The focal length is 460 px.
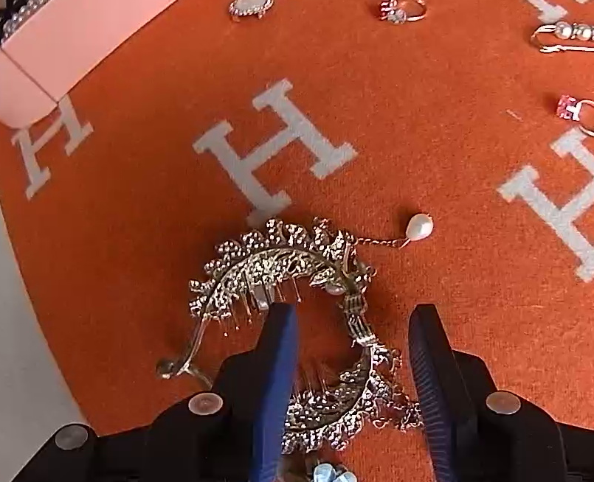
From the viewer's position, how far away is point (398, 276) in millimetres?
143

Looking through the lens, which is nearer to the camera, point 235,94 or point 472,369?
point 472,369

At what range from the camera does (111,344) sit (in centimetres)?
15.6

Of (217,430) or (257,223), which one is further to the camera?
(257,223)

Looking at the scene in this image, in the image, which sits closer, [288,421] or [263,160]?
[288,421]

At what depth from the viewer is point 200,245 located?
159mm

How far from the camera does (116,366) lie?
0.153 metres

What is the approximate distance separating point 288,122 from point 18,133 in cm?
14.7

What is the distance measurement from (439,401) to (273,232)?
8.6cm

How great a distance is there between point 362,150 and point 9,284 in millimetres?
164

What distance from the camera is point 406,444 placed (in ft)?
0.417

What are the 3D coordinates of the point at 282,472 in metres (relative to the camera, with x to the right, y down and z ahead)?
(-0.006, 0.074, 0.132)

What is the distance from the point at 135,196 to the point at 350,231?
86 millimetres

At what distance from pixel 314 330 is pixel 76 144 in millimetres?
136

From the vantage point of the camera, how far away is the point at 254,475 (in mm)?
66

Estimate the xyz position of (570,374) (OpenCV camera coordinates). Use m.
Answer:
(0.086, 0.045, 0.121)

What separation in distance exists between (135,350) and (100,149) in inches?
3.47

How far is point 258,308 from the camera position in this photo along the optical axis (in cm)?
14.6

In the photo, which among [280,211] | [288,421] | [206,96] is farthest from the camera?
[206,96]

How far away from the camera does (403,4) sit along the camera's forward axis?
0.174 metres

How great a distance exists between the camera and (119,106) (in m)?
0.188

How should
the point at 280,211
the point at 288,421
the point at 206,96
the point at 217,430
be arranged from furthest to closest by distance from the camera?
the point at 206,96, the point at 280,211, the point at 288,421, the point at 217,430

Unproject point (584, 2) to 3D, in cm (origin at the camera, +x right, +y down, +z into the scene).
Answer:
(13.2, -11.1, 15.8)
